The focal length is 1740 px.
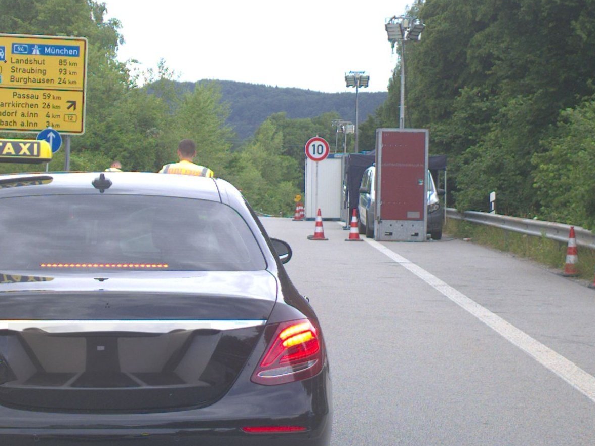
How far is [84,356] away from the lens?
6.18 m

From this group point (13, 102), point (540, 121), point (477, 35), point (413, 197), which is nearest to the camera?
point (413, 197)

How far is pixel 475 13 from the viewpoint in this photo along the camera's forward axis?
59.7 metres

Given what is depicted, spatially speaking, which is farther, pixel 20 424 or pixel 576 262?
pixel 576 262

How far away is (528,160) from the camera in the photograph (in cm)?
4753

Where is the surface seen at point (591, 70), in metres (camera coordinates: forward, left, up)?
(42.77, -7.19, 3.72)

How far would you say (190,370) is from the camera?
247 inches

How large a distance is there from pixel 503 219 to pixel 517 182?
6766mm

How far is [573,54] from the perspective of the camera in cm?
4428

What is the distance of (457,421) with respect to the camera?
10.7 metres

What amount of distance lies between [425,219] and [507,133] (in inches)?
587

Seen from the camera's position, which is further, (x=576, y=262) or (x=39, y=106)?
(x=39, y=106)

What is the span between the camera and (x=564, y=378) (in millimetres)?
12970

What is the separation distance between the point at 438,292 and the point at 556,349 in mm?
6825

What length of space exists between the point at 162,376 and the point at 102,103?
160 feet

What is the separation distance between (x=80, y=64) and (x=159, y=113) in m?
12.0

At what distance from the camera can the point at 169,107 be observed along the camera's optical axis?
63558 millimetres

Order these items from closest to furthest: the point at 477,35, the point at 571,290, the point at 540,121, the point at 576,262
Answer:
the point at 571,290 < the point at 576,262 < the point at 540,121 < the point at 477,35

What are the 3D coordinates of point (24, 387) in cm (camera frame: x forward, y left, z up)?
(584, 92, -55)

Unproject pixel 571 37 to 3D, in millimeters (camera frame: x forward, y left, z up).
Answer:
(42989, -6742, 4547)

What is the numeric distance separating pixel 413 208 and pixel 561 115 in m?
5.21

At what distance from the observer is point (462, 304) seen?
20.3 metres

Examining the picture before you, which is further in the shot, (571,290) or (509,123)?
(509,123)
